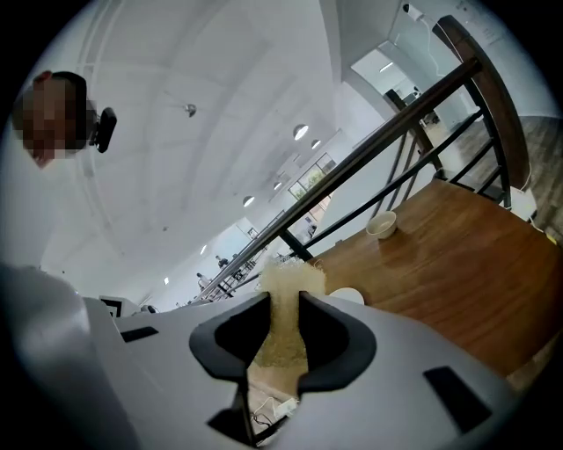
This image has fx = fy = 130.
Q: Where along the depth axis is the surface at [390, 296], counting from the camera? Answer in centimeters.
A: 25.5
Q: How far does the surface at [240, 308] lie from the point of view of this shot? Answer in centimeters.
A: 7.5
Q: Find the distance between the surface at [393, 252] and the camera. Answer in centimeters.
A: 34.3
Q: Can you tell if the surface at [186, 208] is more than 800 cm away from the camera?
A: no
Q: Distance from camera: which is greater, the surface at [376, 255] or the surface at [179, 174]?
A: surface at [179, 174]
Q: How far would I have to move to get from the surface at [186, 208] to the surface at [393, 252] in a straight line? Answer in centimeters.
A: 503.1
